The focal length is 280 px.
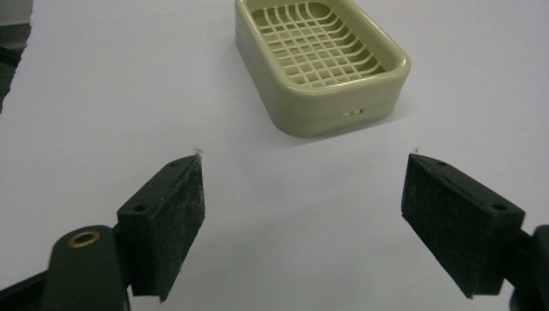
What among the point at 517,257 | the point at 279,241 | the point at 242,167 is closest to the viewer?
the point at 517,257

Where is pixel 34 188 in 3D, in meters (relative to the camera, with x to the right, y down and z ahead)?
(-0.122, 0.017, 0.142)

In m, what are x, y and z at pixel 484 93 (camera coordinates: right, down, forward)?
(0.151, -0.044, 0.200)

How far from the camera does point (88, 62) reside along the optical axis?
7.90 inches

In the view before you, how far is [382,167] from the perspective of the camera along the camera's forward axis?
158 mm

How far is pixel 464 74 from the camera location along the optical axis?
8.35 inches

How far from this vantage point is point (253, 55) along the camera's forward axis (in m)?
0.179

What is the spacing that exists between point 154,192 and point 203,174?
0.079 metres

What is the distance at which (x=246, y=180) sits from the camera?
0.150 metres

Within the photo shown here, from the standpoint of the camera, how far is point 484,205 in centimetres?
6.7

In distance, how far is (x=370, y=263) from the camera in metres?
0.127

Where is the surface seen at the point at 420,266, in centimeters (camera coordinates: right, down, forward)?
(6.7, 5.1, 12.8)

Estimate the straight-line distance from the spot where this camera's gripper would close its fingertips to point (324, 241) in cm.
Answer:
4.0

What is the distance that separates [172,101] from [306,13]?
4.89 inches

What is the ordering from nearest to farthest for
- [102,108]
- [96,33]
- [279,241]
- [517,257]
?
1. [517,257]
2. [279,241]
3. [102,108]
4. [96,33]

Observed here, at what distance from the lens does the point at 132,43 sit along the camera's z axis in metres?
0.216

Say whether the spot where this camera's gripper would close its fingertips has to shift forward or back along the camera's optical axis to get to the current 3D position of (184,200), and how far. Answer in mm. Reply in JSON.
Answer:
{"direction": "back", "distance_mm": 33}

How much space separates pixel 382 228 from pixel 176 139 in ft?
0.399

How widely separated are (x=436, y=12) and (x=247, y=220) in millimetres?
269

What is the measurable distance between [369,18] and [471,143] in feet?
0.338

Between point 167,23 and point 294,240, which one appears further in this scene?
point 167,23

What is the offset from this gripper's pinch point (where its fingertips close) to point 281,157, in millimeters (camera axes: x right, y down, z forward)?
(-6, -6, 46)

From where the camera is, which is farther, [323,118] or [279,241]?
[323,118]

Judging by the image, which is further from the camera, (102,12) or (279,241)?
(102,12)

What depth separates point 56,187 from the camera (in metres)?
0.142

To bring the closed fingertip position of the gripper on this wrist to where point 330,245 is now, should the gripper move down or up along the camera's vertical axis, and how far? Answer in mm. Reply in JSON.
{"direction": "down", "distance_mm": 35}

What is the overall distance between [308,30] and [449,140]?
0.123m
